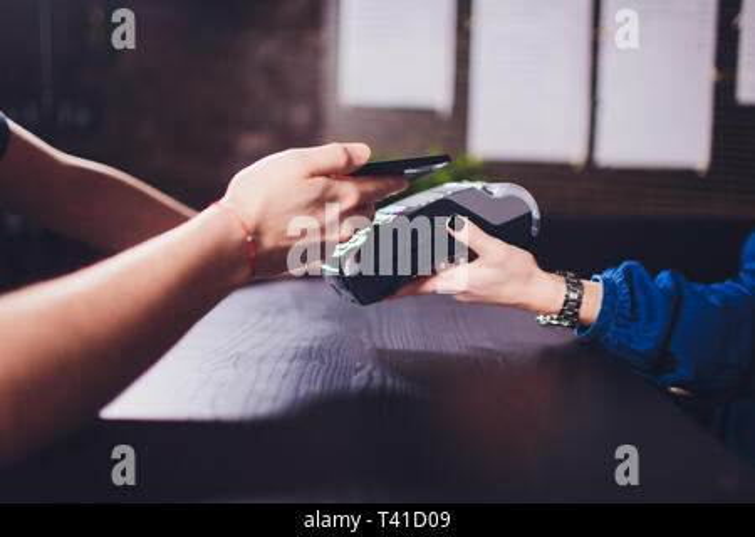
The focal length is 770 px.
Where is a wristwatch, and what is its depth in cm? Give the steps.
Position in the image: (567, 306)
Edge pixels: (557, 324), (576, 276)
Apparent size = √((576 - 557)² + (324 - 276)²) = 52 px
Real size ≈ 4.5 cm
Distance = focal length × real size / apparent size = 770 × 4.5 / 52 = 66.6 cm
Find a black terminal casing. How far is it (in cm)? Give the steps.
Position in the image: (437, 207)
Edge pixels: (326, 277), (531, 195)
Apparent size = √((531 - 326)² + (277 - 195)²) = 221 px
Real size ≈ 18.0 cm
Distance = focal length × real size / apparent size = 770 × 18.0 / 221 = 62.7 cm
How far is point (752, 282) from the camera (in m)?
0.693
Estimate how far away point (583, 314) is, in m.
0.671
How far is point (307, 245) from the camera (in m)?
0.601
